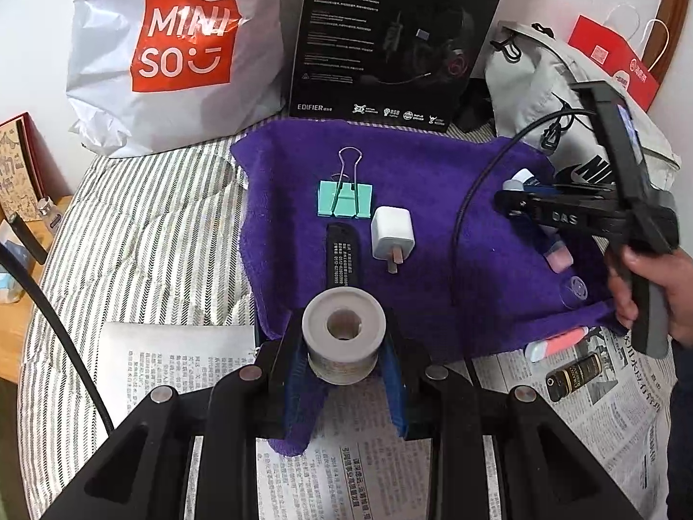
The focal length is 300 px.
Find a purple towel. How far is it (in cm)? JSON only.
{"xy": [512, 305], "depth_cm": 20.9}
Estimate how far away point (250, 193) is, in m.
0.196
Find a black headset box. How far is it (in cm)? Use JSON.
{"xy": [399, 12], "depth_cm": 23.1}
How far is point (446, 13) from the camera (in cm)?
23.2
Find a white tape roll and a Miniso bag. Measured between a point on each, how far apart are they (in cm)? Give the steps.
White tape roll: pixel (345, 324), depth ≈ 10.7 cm
Miniso bag: pixel (176, 58), depth ≈ 16.8 cm
Offset across the image ≈ 21.2 cm
Depth offset = 16.8 − 10.7 = 6.1 cm
Straight-line distance = √(offset across the image² + depth offset²) = √(21.2² + 6.1²) = 22.1 cm
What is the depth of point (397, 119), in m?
0.343
